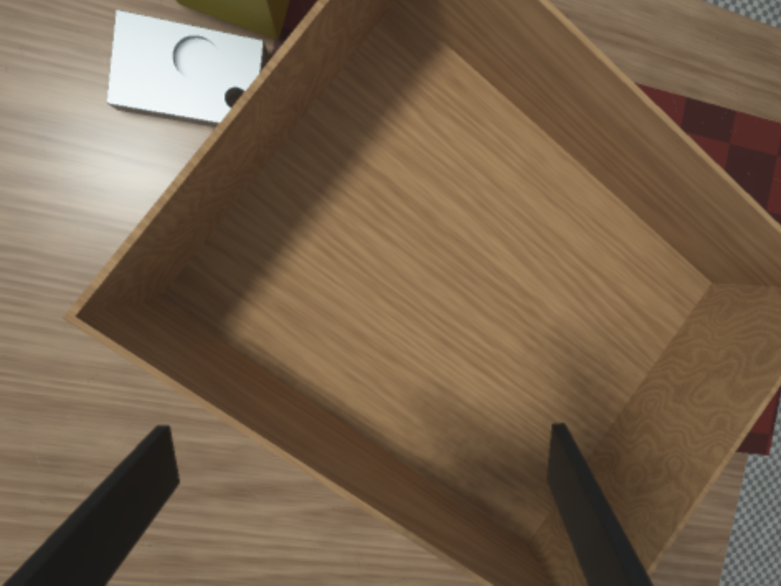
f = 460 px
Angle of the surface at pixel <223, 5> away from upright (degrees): 0
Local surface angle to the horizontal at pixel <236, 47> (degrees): 0
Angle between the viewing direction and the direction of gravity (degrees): 7
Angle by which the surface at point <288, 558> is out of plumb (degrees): 90
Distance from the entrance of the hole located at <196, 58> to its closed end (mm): 5
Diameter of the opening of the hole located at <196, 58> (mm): 31
